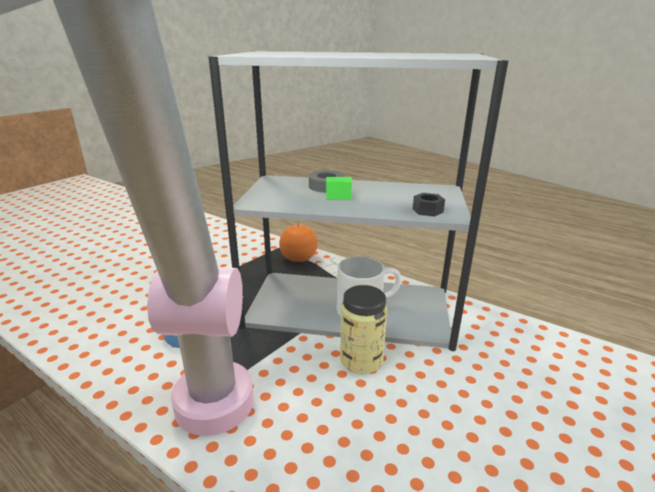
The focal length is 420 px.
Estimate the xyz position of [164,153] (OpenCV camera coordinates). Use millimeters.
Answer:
(-129, -73, 334)

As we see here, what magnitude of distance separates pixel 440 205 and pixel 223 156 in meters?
0.307

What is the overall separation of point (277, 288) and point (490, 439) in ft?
1.432

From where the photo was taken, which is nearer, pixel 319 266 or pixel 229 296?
pixel 229 296

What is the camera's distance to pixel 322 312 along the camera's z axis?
0.729 m

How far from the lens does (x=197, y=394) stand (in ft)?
1.681

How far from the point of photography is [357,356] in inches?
23.25

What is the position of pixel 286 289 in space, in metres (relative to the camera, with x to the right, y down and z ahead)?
(-0.076, 0.082, 0.792)

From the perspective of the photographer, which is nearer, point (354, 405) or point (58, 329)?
point (354, 405)

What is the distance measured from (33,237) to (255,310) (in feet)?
2.158

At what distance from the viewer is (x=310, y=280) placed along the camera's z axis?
2.702 feet

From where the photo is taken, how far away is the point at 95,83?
291 mm

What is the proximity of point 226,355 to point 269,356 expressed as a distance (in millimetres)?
146

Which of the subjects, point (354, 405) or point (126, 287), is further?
point (126, 287)

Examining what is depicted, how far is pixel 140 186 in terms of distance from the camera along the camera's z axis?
34.6 centimetres

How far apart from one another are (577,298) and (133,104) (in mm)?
2256

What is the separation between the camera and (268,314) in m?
0.722

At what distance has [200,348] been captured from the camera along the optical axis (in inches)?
18.85

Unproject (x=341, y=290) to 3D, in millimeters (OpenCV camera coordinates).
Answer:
(22, 74, 695)

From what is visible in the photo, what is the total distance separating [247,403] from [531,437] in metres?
0.353

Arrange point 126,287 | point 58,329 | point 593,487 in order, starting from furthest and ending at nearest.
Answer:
point 126,287
point 58,329
point 593,487

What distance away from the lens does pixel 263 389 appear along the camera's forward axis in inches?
23.00

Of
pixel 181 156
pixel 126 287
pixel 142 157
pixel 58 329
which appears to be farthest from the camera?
pixel 126 287
